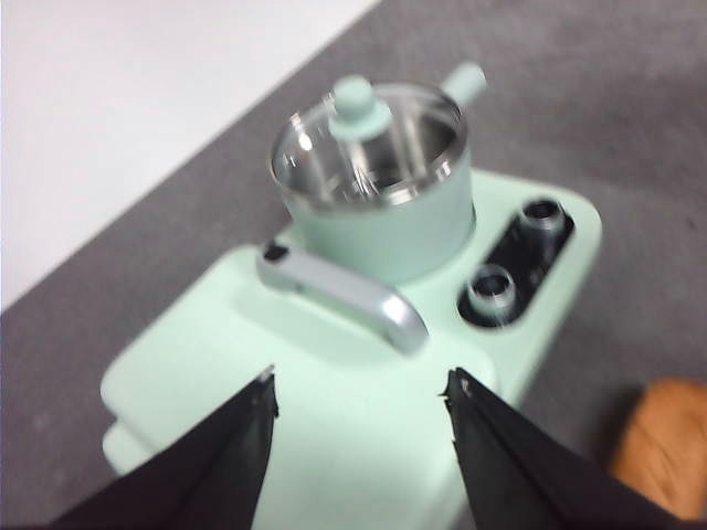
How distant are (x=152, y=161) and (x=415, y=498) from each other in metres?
0.61

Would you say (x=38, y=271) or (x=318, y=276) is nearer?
(x=318, y=276)

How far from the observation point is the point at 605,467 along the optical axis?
0.33 metres

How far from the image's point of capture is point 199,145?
75.6cm

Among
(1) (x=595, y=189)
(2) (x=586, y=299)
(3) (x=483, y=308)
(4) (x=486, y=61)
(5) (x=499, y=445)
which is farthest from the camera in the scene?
(4) (x=486, y=61)

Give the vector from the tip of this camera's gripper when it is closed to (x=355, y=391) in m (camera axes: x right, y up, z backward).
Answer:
(-0.005, -0.048, -0.187)

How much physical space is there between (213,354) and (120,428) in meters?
0.08

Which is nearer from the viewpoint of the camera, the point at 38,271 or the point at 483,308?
the point at 483,308

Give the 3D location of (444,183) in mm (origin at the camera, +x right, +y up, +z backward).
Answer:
(59, 58, -357)

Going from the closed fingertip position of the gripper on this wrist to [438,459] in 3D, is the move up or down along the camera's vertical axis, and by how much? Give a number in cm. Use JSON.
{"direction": "down", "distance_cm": 7.6}

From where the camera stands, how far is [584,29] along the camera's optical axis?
2.363 feet

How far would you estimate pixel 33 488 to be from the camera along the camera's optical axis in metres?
0.42

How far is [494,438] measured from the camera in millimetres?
87

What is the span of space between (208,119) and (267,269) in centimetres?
47.8

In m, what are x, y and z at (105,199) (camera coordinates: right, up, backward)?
(-0.338, 0.088, -0.666)

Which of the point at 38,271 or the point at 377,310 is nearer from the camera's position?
the point at 377,310

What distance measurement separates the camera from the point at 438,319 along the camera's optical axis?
372 millimetres

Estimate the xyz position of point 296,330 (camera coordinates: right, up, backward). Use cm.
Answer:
(-4.6, -4.6, -35.5)

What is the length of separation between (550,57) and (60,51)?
2.020ft

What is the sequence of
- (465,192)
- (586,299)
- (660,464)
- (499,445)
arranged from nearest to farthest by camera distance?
(499,445)
(660,464)
(465,192)
(586,299)

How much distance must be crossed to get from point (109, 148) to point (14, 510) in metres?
0.43

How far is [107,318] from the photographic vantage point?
546mm

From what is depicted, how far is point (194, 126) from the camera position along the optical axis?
74.0cm

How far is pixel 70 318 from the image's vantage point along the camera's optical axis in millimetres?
561

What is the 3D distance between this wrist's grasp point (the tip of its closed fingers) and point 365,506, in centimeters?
17.2

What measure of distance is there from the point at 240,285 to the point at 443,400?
192 millimetres

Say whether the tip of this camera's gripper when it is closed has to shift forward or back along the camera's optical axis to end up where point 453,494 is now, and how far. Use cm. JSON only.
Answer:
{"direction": "forward", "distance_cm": 16.0}
